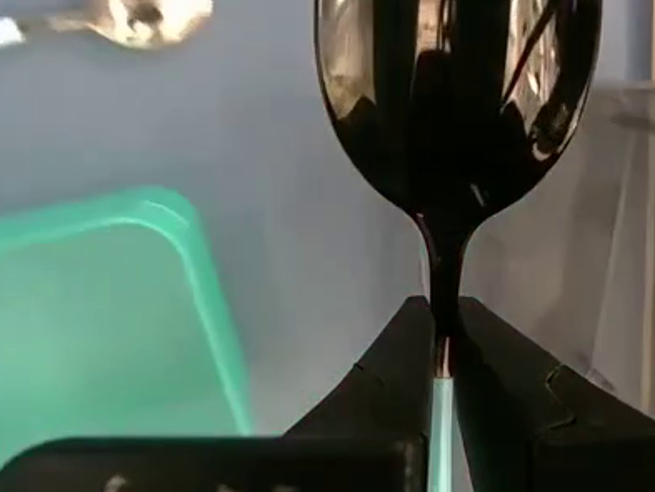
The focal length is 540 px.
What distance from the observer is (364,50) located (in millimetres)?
86

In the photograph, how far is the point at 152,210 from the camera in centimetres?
19.7

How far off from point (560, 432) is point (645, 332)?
0.911ft

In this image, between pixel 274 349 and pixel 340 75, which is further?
pixel 274 349

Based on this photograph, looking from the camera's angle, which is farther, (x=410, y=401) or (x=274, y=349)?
(x=274, y=349)

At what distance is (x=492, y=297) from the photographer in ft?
0.920

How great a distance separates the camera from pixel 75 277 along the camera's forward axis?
258 mm

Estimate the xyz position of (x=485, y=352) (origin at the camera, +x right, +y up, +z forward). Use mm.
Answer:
(23, -16, 78)

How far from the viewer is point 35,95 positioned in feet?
0.751

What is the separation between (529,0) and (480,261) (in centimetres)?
20.4

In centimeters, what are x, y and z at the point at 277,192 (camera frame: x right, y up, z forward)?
(-2.2, 2.4, 25.2)

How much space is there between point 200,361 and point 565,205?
200mm

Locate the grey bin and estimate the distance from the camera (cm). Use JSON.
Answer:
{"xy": [654, 254], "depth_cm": 26.7}

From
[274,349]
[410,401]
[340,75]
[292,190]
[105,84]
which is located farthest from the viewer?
[274,349]

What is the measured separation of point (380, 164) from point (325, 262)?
177 millimetres

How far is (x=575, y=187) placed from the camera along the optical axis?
0.261 meters

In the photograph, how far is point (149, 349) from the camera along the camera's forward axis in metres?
0.274

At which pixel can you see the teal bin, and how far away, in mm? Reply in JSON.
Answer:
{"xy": [54, 337], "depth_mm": 268}

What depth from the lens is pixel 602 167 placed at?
0.846 ft
